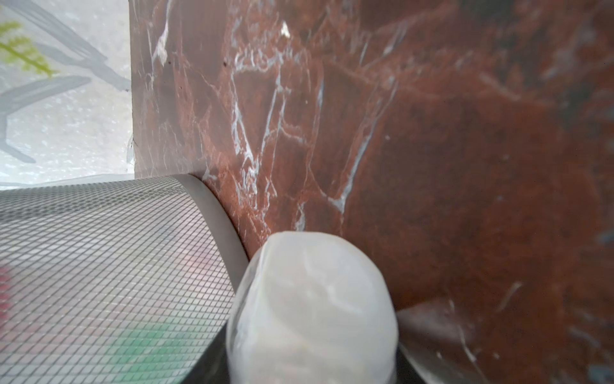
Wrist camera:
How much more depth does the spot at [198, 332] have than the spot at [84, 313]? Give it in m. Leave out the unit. 0.025
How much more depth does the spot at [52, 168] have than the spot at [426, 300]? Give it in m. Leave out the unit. 0.284
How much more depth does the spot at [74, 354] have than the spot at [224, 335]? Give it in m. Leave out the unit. 0.022
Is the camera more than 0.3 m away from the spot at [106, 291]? no
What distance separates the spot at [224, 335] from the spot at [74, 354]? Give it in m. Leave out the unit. 0.081
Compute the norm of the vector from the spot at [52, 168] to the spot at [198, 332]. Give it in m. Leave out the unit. 0.435
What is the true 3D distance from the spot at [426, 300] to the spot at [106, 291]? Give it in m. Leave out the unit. 0.147
